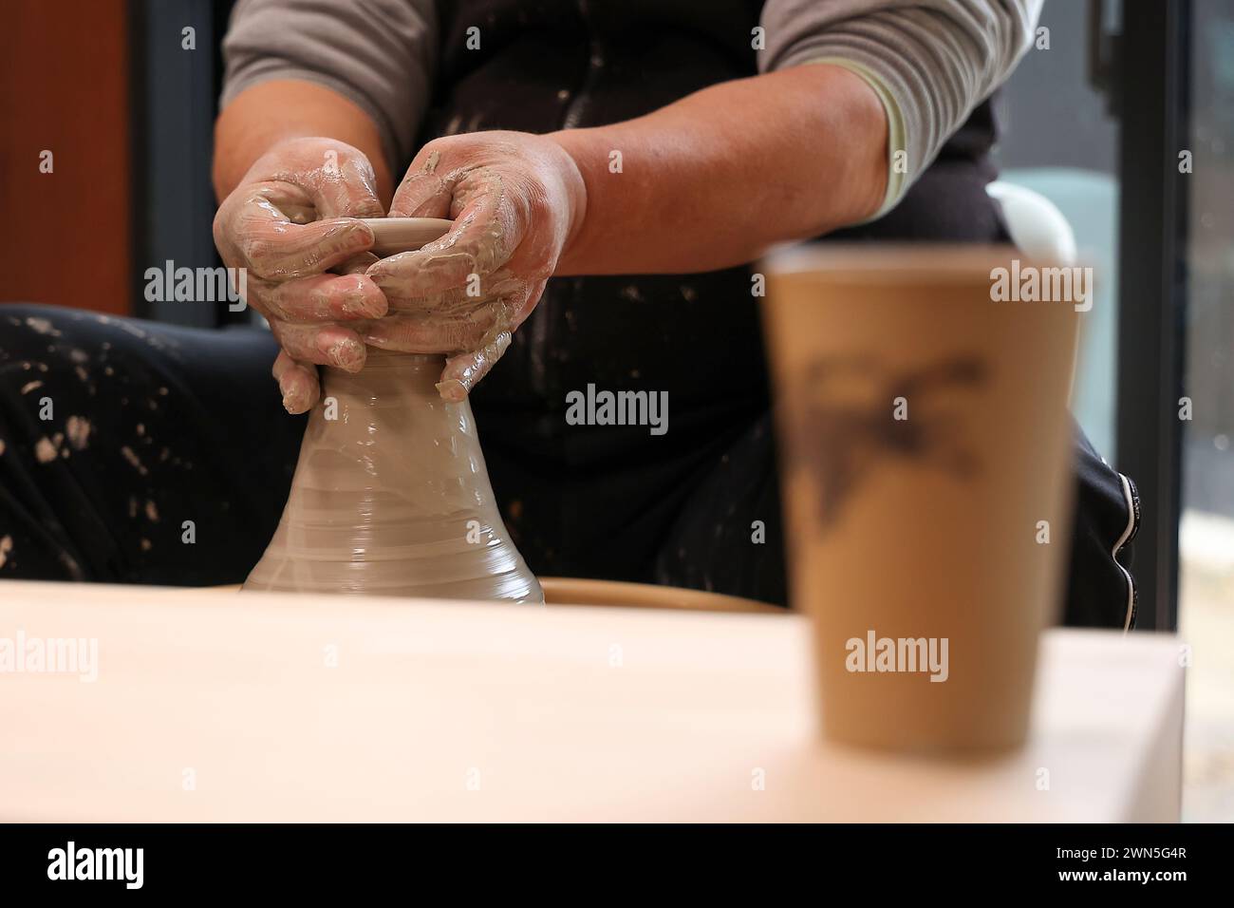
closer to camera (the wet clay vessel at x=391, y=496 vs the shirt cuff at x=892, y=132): wet clay vessel
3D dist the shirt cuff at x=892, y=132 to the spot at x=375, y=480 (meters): 0.56
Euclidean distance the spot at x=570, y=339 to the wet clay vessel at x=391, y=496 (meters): 0.47
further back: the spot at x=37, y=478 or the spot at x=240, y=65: spot at x=240, y=65
